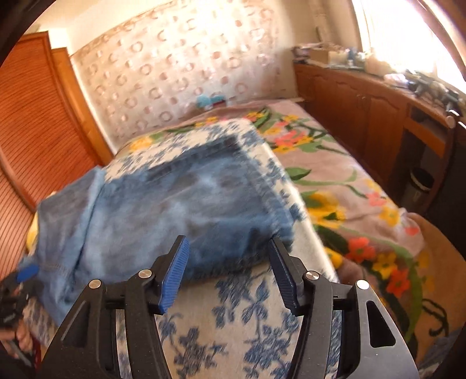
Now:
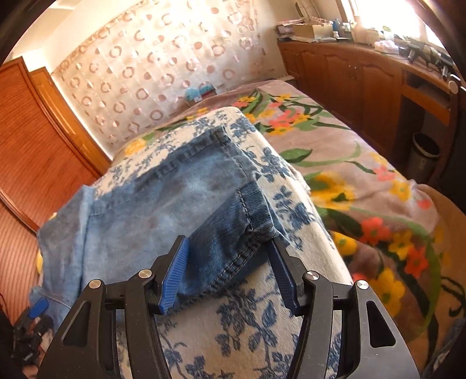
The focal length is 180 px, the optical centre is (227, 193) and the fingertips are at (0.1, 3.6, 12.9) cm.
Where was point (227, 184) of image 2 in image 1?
[235, 183]
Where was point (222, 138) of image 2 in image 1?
[235, 145]
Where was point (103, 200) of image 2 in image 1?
[114, 183]
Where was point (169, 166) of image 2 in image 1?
[183, 162]
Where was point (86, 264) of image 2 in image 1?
[89, 237]
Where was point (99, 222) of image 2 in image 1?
[108, 202]
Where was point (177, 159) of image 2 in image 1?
[192, 157]
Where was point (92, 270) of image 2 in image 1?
[95, 243]
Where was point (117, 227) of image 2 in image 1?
[126, 209]
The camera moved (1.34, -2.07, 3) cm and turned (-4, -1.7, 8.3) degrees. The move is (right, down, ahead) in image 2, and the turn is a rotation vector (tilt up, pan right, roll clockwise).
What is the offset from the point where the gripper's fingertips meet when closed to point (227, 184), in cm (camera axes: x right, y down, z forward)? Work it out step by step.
Same point in image 1: (235, 183)
Lens distortion: small
With the camera's turn undone = (235, 183) rotated by (4, 1.7, -8.3) degrees = (238, 169)
Parallax in y = 169 - 184 = -15 px
Pixels from centre = 169 - 193 = -24 px
Depth = (focal length * move down - pixels from centre * move ahead) / parallax = (180 * (-2.07) - (-24) * 3) / (-15) = (-372.6 - (-72)) / (-15) = -300.6 / (-15) = 20.0 cm
Right of the camera = (x - centre x) * depth / focal length = (227 - 227) * 20.0 / 180 = 0.0 cm
Down from the camera = (y - centre y) * depth / focal length = (184 - 193) * 20.0 / 180 = -1.0 cm
From the fingertips = (right, down, depth) - fingertips = (0.0, -1.0, 20.0) - (0.1, 3.6, 12.9) = (-0.1, -4.6, 7.1) cm
Is that point where the fingertips would close? no
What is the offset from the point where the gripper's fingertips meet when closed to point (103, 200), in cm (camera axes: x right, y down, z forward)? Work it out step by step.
Same point in image 1: (114, 183)
Lens distortion: too large to triangulate
Depth by eye: about 26.2 cm
Right of the camera: about -21.9 cm
Down from the camera: about 1.1 cm
From the fingertips = (right, down, depth) - fingertips = (-21.9, 1.1, 26.2) - (0.1, 3.6, 12.9) = (-22.0, -2.5, 13.3) cm
Is that point where the fingertips would close? no
